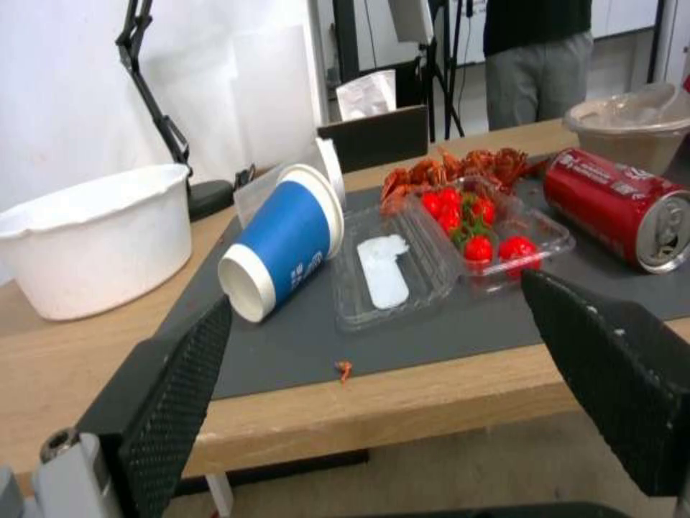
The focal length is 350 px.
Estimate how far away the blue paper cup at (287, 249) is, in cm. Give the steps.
Actual size ≈ 7.3 cm
Endpoints: (250, 223), (314, 268)
Size in pixels = √((314 - 250)² + (268 - 223)²) = 78 px
Distance from the camera = focal length × actual size / size in pixels = 350 × 7.3 / 78 = 32.8 cm
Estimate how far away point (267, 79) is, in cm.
73.8
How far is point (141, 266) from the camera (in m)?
0.410
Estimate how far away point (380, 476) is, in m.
1.060
